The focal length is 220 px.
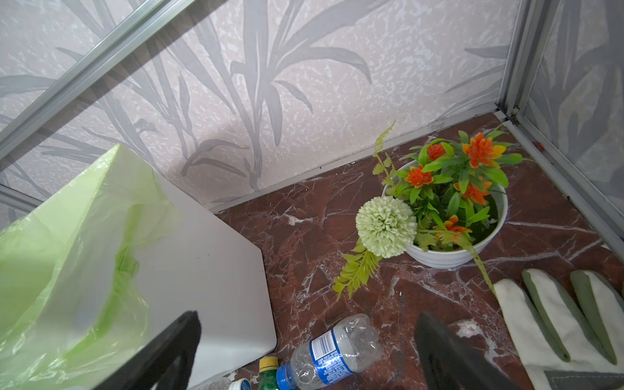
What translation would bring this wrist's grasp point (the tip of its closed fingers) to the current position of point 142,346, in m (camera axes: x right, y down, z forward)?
(-0.139, 0.072, 0.096)

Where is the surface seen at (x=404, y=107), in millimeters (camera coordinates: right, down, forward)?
(212, -176, 461)

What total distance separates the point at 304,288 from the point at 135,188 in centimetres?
30.2

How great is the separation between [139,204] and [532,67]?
0.618 metres

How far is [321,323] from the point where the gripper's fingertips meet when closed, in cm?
31.1

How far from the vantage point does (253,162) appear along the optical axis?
1.866 feet

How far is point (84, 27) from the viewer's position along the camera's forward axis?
34.2 centimetres

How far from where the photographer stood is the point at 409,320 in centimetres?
31.5

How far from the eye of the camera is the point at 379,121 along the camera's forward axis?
1.589 ft

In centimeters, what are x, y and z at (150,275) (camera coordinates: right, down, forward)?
(-15.6, 7.5, 22.3)

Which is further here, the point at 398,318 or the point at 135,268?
the point at 398,318

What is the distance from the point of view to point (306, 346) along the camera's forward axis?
0.310 meters

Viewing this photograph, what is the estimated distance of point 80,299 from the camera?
161 millimetres

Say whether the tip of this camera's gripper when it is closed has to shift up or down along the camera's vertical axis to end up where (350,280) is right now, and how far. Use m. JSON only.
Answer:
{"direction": "down", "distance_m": 0.049}

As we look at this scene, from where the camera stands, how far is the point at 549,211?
1.008 feet

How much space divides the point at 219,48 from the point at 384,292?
0.465 metres

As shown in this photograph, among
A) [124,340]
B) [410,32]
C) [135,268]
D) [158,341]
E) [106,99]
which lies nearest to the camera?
[158,341]

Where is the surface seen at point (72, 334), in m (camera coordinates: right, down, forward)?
(-0.158, 0.088, 0.149)

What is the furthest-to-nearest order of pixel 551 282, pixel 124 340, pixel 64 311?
pixel 551 282 → pixel 124 340 → pixel 64 311

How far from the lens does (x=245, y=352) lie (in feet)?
1.063

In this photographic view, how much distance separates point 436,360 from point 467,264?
1.004 feet

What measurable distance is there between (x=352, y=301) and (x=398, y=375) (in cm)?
10.4

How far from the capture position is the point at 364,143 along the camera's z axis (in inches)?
20.75

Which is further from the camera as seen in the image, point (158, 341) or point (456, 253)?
point (456, 253)

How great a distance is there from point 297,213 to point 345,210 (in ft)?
0.380

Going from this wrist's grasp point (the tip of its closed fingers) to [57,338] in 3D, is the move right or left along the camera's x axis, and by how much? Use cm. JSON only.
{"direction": "left", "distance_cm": 16.0}

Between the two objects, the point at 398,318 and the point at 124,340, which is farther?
the point at 398,318
